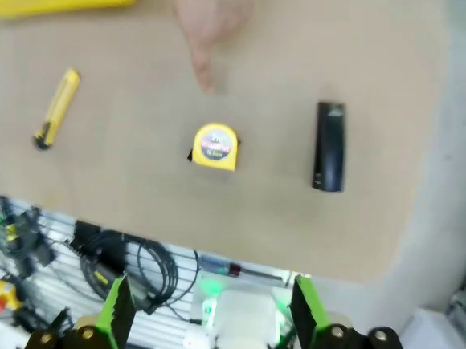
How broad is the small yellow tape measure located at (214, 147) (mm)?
Probably around 59 mm.
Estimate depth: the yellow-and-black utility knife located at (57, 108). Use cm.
About 41.1 cm from the camera.
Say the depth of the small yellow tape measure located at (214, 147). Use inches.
15.0 in.
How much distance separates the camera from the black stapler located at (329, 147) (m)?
Depth: 0.338 m.
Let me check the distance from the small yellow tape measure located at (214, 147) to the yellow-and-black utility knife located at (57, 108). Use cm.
~26.3 cm
